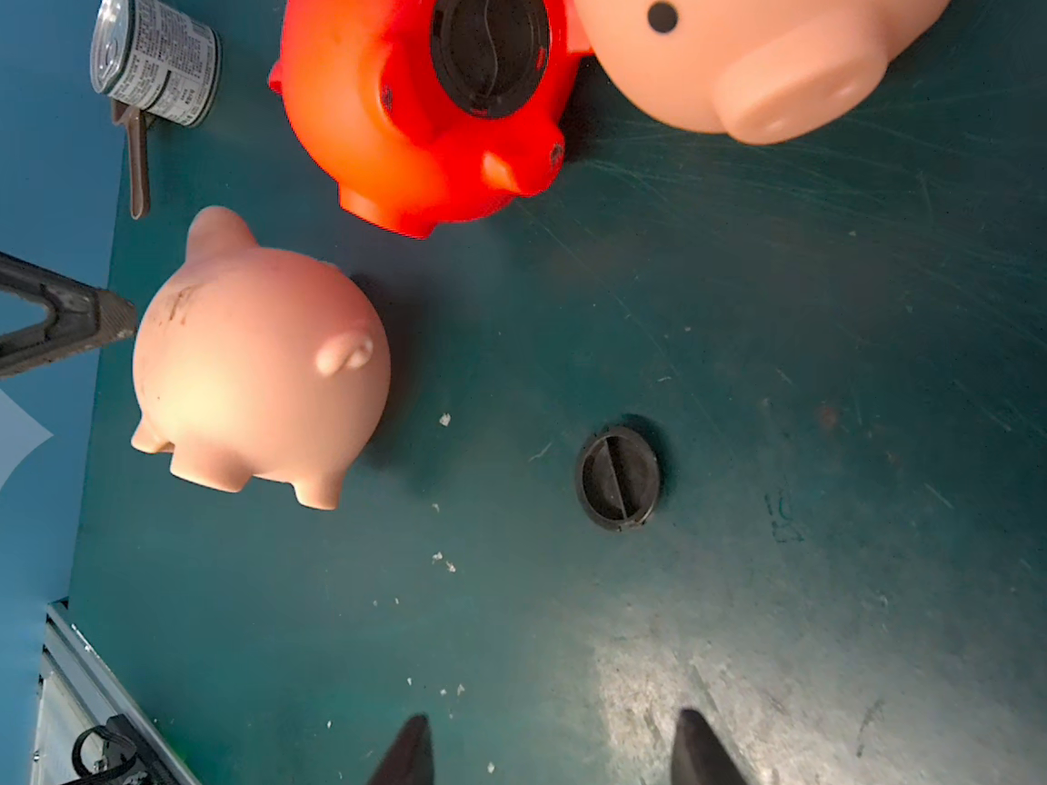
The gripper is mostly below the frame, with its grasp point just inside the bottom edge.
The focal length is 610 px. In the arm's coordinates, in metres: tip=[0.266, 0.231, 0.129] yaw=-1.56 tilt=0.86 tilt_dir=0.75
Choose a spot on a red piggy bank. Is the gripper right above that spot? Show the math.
Red piggy bank: at (425, 66)
Spot straight below the gripper: (780, 635)
Offset right in the picture ≈ -0.082 m
Offset up in the picture ≈ 0.169 m
Picture right, in the arm's axes = (cos(yaw), sin(yaw)) = (cos(-1.56), sin(-1.56)) = (0.011, -1.000)
Picture up, in the arm's axes = (-sin(yaw), cos(yaw)) = (1.000, 0.011)
Move = offset right × picture right + offset up × picture up = -0.082 × (0.011, -1.000) + 0.169 × (1.000, 0.011) = (0.168, 0.084) m
Goal = tip + move = (0.266, 0.231) + (0.168, 0.084) = (0.434, 0.315) m
Length of the move = √(0.168² + 0.084²) = 0.188 m
Lined up (within 0.02 m)? 0.188 ≥ 0.02, so no
